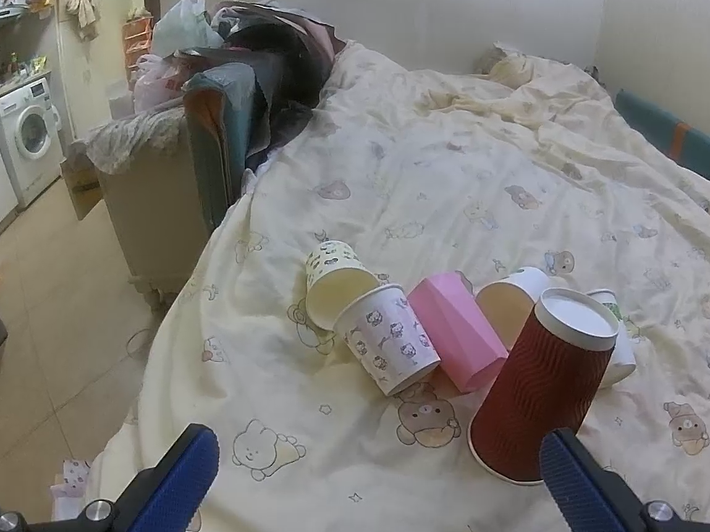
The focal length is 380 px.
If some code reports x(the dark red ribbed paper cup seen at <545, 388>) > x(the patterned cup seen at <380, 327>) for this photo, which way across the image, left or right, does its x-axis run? right
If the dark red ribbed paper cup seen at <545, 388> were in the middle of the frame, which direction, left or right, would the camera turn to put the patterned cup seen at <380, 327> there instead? left
